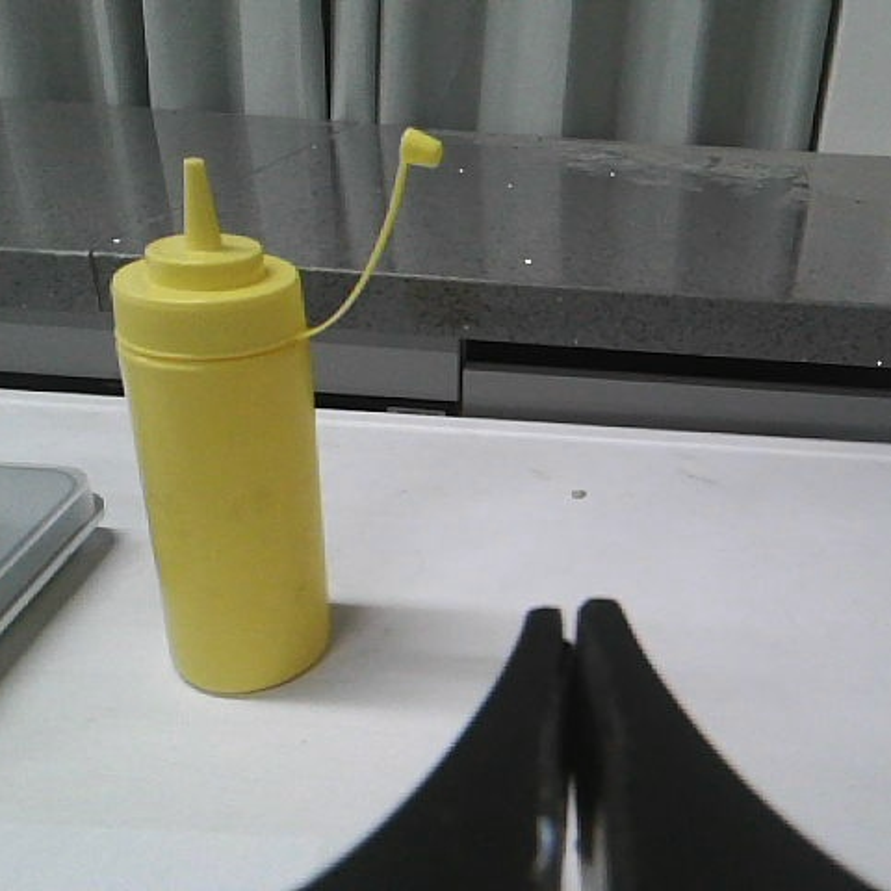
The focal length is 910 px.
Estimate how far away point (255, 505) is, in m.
0.320
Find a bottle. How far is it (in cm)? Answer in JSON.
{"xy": [216, 366], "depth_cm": 29.2}
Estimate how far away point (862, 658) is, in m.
0.398
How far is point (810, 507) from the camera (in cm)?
51.4
